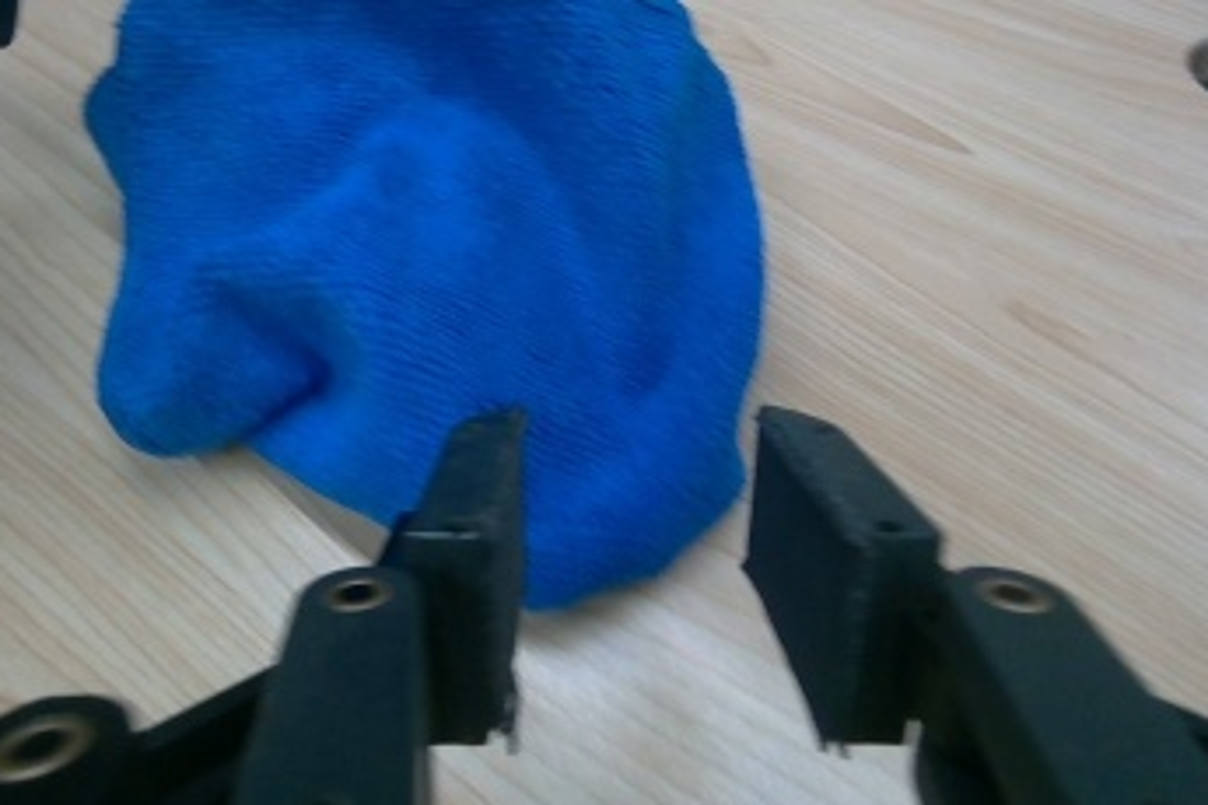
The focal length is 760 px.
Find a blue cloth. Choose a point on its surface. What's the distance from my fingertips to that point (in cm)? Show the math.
Where the fingertips would meet: at (636, 477), depth ~ 11.2 cm
Blue cloth: at (439, 211), depth ~ 15.5 cm
Ahead = object depth - fingertip depth = 15.5 - 11.2 = 4.3 cm
Right of the fingertips ~ -3.7 cm
Down from the fingertips ~ -5.1 cm
Total distance = sqrt(ahead**2 + right**2 + down**2) = sqrt(4.3**2 + (-3.7)**2 + (-5.1)**2) = 7.6 cm
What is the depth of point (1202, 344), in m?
0.20
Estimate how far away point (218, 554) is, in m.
0.16
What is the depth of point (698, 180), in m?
0.17
